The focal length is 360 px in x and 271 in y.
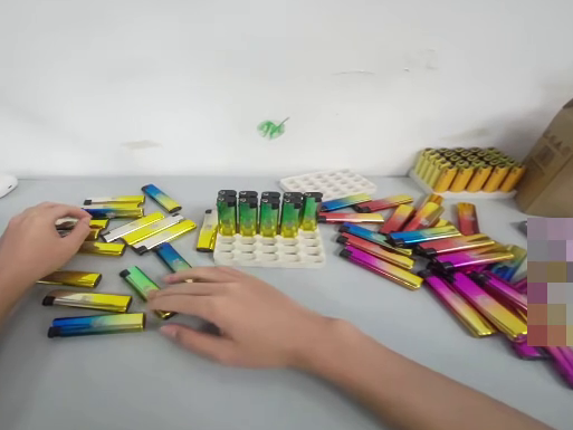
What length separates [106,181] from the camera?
530mm

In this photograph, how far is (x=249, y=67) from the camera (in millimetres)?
414

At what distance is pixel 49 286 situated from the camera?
34.8 centimetres

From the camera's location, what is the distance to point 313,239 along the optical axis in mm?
429

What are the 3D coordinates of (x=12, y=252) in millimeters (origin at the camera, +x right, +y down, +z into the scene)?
(-250, 48, 300)

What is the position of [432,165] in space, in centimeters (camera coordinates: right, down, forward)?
(19.6, -9.4, 52.4)

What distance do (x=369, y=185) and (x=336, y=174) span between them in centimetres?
5.4

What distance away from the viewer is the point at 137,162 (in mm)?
524

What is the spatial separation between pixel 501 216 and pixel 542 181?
0.07 meters

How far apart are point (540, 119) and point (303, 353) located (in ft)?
1.70

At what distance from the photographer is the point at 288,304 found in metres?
0.31

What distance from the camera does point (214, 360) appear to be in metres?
0.30

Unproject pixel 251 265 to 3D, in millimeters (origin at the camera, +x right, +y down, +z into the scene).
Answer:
(-39, 68, 393)

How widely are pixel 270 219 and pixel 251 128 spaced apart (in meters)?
0.18

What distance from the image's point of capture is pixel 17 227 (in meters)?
0.32

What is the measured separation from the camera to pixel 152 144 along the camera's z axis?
0.49 meters
